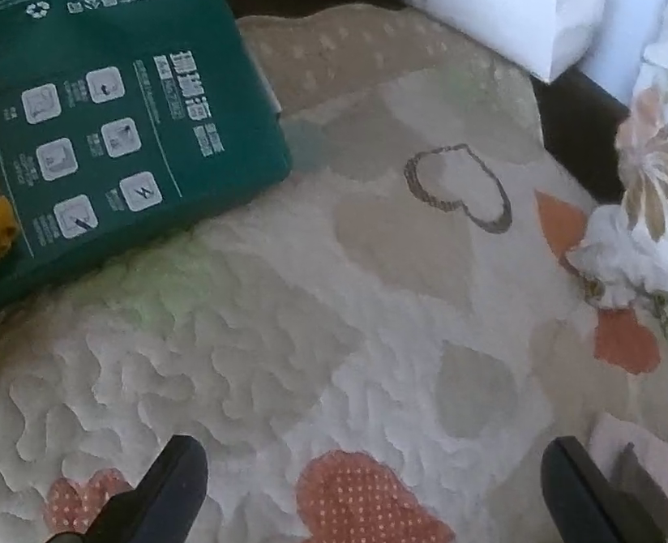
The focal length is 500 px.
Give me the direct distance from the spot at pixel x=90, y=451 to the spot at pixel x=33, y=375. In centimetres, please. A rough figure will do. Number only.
5

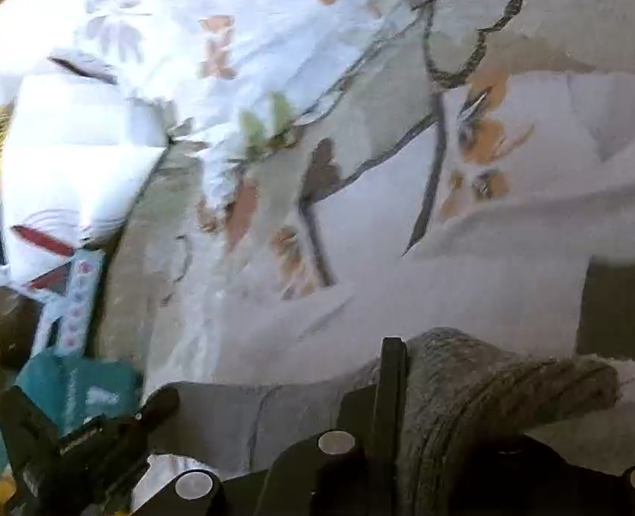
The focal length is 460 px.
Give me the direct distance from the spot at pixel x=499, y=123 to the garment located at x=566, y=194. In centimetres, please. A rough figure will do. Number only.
7

